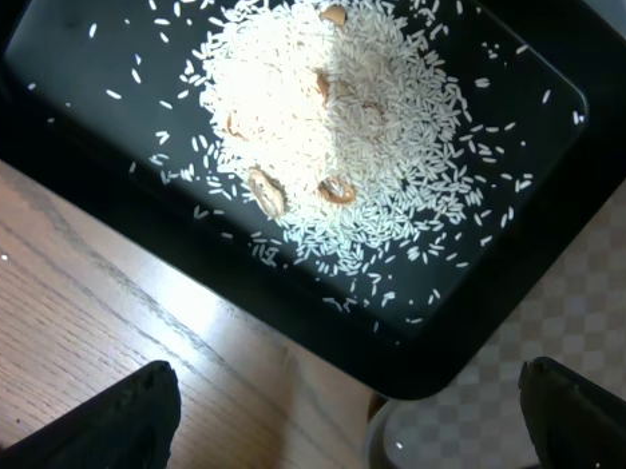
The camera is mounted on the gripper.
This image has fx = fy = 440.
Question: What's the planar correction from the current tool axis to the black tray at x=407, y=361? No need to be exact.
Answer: 1 in to the right / 4 in down

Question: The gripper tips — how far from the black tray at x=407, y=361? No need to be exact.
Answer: 6 in

